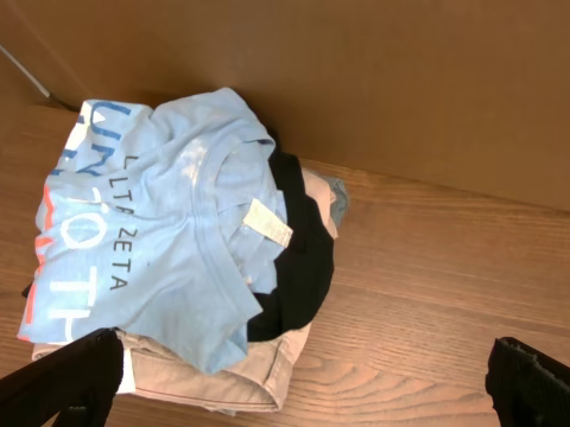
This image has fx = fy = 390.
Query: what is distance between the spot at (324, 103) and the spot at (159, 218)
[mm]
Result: About 203 millimeters, straight-line.
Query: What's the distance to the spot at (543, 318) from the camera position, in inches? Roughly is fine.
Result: Estimated at 18 inches.
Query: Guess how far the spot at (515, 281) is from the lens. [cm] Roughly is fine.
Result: Somewhere near 47 centimeters.
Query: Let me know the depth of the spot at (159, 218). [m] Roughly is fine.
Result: It's about 0.34 meters away.
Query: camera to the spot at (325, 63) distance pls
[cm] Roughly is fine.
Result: 35 centimeters or so.
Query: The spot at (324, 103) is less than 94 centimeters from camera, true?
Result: Yes
